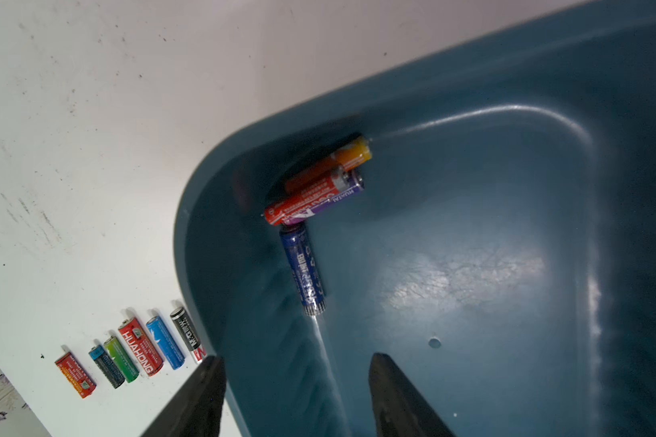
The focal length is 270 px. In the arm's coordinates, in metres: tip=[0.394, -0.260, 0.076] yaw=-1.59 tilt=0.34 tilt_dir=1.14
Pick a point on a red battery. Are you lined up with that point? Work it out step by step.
Red battery: at (310, 203)
Where the gripper would land: (335, 274)
Offset right in the picture ≈ -0.011 m
Offset up in the picture ≈ 0.042 m
Picture right, in the arm's axes = (cos(yaw), sin(yaw)) = (cos(-1.59), sin(-1.59)) = (-0.019, -1.000)
Picture up, in the arm's axes = (-sin(yaw), cos(yaw)) = (1.000, -0.019)
Move = offset right · picture right + offset up · picture up = -0.011 · (-0.019, -1.000) + 0.042 · (1.000, -0.019) = (0.042, 0.010) m
New position = tip + move = (0.394, -0.260) + (0.042, 0.010) = (0.436, -0.250) m
Length of the move = √(0.042² + 0.010²) = 0.043 m
Lined up (within 0.02 m)? 0.043 ≥ 0.02, so no
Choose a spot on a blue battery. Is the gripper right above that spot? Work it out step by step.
Blue battery: at (304, 269)
Where the gripper would land: (335, 274)
Offset right in the picture ≈ -0.015 m
Offset up in the picture ≈ 0.005 m
Picture right, in the arm's axes = (cos(yaw), sin(yaw)) = (cos(-1.59), sin(-1.59)) = (-0.019, -1.000)
Picture up, in the arm's axes = (-sin(yaw), cos(yaw)) = (1.000, -0.019)
Move = offset right · picture right + offset up · picture up = -0.015 · (-0.019, -1.000) + 0.005 · (1.000, -0.019) = (0.005, 0.015) m
New position = tip + move = (0.394, -0.260) + (0.005, 0.015) = (0.399, -0.245) m
Length of the move = √(0.005² + 0.015²) = 0.016 m
Lined up (within 0.02 m)? 0.016 < 0.02, so yes
